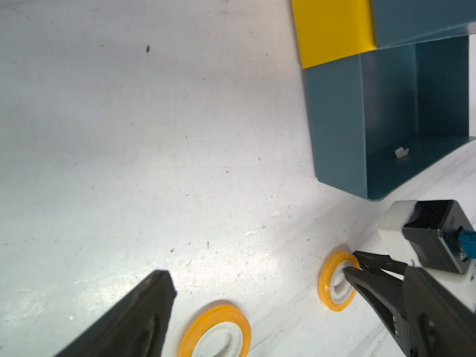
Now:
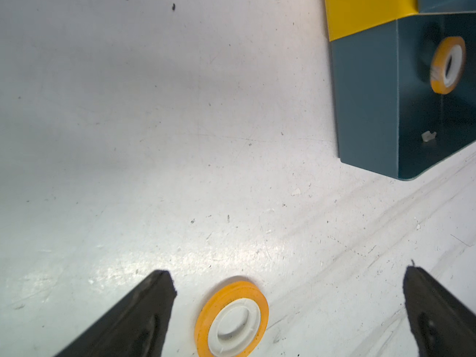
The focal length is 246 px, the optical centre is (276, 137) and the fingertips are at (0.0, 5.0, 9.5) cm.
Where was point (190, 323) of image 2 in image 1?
[172, 350]
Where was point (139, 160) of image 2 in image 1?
[117, 195]
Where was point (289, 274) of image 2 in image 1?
[271, 294]
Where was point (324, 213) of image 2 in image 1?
[304, 232]
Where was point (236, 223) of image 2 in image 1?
[215, 248]
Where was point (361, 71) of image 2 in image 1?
[331, 98]
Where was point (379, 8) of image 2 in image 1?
[343, 43]
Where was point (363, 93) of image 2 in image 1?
[334, 118]
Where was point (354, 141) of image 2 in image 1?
[329, 162]
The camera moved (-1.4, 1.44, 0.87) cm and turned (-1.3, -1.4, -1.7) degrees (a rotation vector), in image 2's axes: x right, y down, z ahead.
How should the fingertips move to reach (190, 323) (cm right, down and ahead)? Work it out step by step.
In image 1: (172, 350)
Lens distortion: small
Without the rotation = (172, 350) rotated by (1.3, 1.4, 1.7) degrees = (175, 335)
Disparity in x = 175 - 190 = -15 px
Pixels from centre = 175 - 276 = -101 px
Depth = (focal length * move right - pixels from centre * move ahead) / disparity = (246 * (-1.4) - (-101) * 0.87) / (-15) = (-344.4 - (-87.87)) / (-15) = -256.53 / (-15) = 17.1 cm
Right of the camera ~ -6.0 cm
Down from the camera ~ 12.1 cm
From the fingertips = (right, down, depth) - fingertips = (-6.0, 12.1, 17.1) - (0.0, 5.0, 9.5) = (-6.0, 7.1, 7.6) cm
Between the fingers? no
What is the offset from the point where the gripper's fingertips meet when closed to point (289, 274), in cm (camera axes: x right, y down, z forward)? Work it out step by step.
In image 1: (271, 294)
Lens distortion: small
Without the rotation = (271, 294) rotated by (1.3, 1.4, 1.7) degrees = (273, 286)
Disparity in x = 273 - 289 = -16 px
Pixels from centre = 273 - 276 = -3 px
Depth = (focal length * move right - pixels from centre * move ahead) / disparity = (246 * (-1.4) - (-3) * 0.87) / (-16) = (-344.4 - (-2.61)) / (-16) = -341.79 / (-16) = 21.4 cm
Right of the camera ~ 1.0 cm
Down from the camera ~ 11.2 cm
From the fingertips = (right, down, depth) - fingertips = (1.0, 11.2, 21.4) - (0.0, 5.0, 9.5) = (1.0, 6.2, 11.9) cm
Between the fingers? no
